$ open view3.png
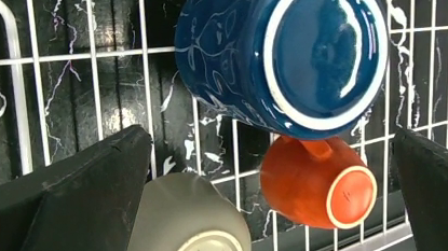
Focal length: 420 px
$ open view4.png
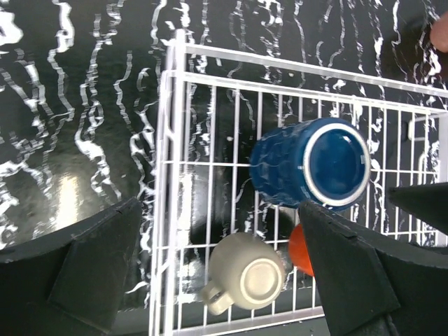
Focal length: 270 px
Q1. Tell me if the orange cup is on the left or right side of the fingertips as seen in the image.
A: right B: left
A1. A: right

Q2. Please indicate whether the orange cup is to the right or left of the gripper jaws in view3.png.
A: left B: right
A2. B: right

